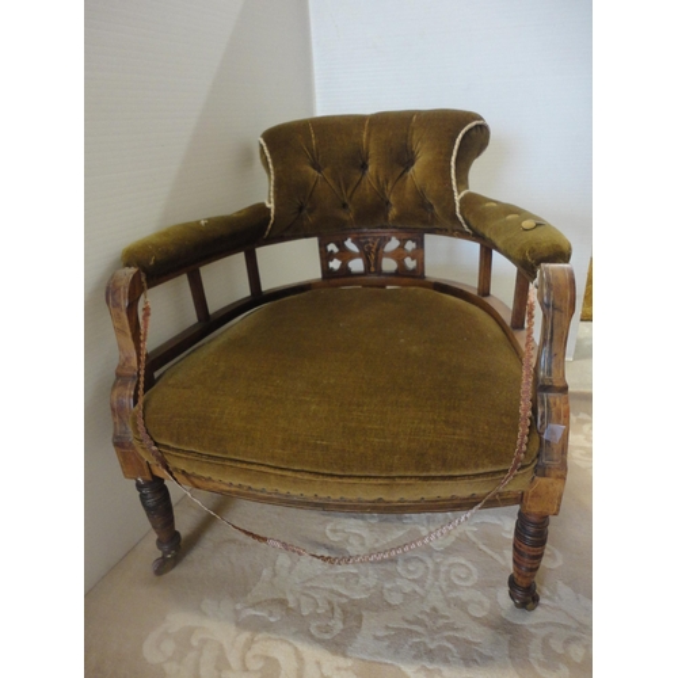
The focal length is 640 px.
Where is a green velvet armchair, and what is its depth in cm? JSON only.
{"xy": [355, 346], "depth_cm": 87.5}
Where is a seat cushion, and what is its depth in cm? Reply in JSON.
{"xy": [347, 397], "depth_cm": 77.2}
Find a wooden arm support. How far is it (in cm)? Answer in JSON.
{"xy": [551, 389], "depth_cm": 73.2}
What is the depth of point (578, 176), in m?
1.303
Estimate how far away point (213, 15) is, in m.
1.080
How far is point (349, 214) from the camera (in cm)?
113.1
